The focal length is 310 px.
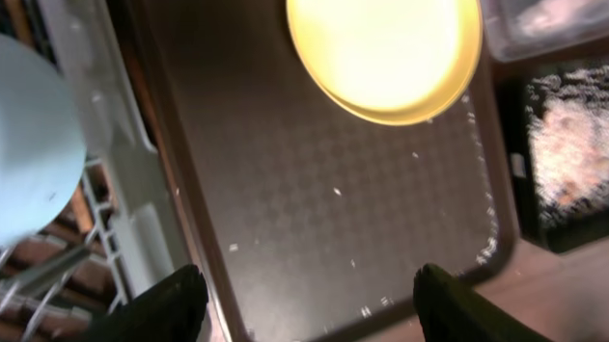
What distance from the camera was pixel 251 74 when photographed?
25.4 centimetres

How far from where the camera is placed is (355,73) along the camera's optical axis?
27.7 cm

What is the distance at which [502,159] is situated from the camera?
0.32 m

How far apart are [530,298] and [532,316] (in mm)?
21

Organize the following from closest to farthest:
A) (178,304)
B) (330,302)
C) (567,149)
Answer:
1. (178,304)
2. (330,302)
3. (567,149)

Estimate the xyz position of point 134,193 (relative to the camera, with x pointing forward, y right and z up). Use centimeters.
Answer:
(16.4, -8.9, -1.2)

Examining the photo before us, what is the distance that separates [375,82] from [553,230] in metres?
0.27

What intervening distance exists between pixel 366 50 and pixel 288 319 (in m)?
0.25

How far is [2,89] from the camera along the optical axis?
0.440 feet

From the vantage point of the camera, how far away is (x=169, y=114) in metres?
0.23

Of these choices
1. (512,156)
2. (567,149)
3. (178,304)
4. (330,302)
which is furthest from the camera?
(567,149)

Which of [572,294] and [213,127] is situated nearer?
[213,127]

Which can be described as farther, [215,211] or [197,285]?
[215,211]

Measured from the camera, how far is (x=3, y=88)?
5.31 inches

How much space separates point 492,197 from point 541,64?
0.520ft

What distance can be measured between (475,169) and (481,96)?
74 millimetres

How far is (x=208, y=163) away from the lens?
0.807ft

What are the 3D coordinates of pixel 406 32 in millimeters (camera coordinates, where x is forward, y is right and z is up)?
(290, 95, 129)

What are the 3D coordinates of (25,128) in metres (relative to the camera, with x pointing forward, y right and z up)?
(0.139, -0.124, 0.019)

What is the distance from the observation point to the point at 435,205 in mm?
304

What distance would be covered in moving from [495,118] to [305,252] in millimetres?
236

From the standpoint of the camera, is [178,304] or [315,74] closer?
[178,304]

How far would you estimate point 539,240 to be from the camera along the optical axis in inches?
11.81
